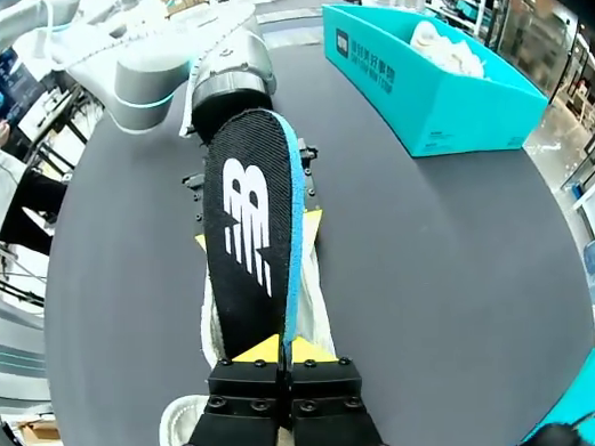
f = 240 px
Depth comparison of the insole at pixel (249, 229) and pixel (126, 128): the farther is pixel (126, 128).
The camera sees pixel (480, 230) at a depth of 9.4 inches.
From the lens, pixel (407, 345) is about 7.5 inches away.
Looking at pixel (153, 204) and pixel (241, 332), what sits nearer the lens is pixel (241, 332).
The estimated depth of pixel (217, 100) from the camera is 6.2 inches.
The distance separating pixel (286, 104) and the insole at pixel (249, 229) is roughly 13.0 inches.
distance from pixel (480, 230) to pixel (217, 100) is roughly 12.4 inches
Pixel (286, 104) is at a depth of 14.6 inches.
